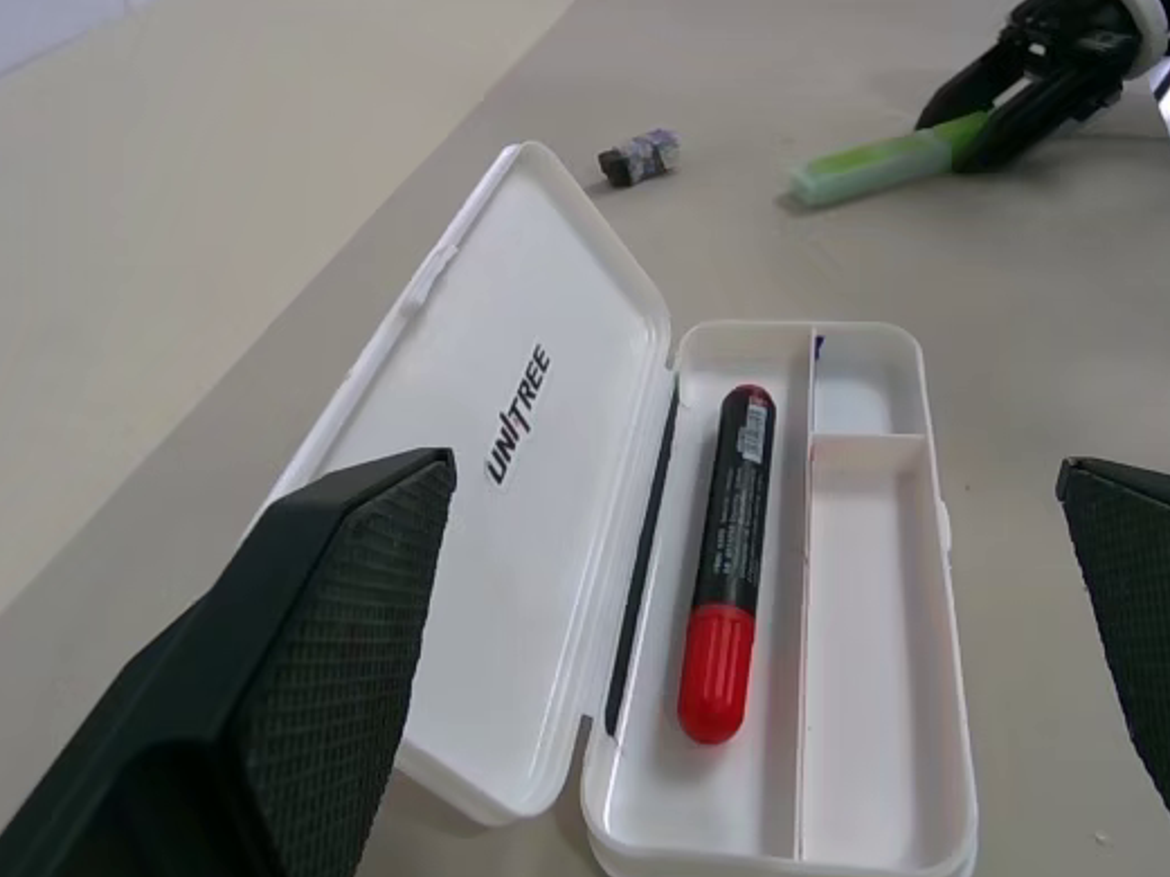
Do you know how wide the red marker at (727, 583) is?
=> The red marker at (727, 583) is roughly 1.6 cm across.
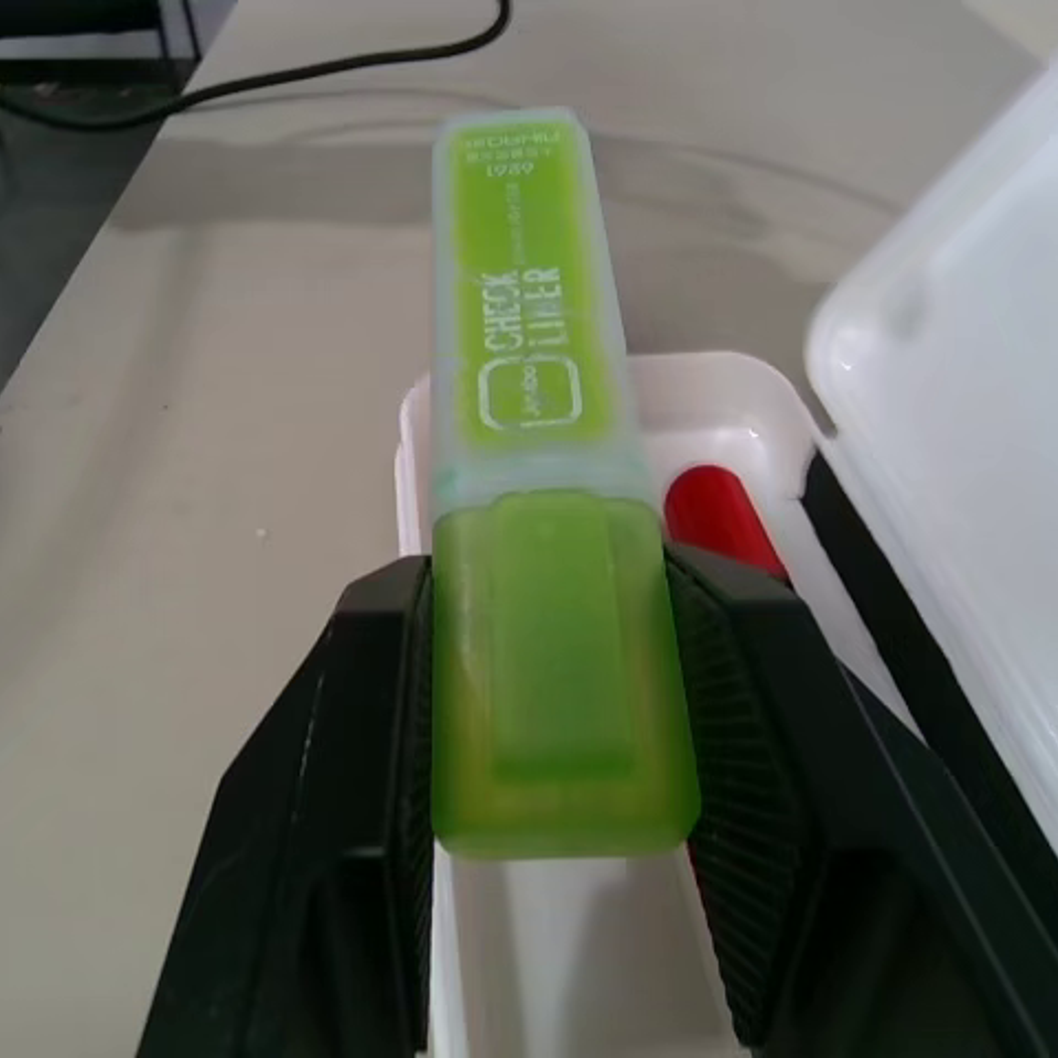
Do you know how wide the green marker is?
=> The green marker is roughly 2.5 cm across.
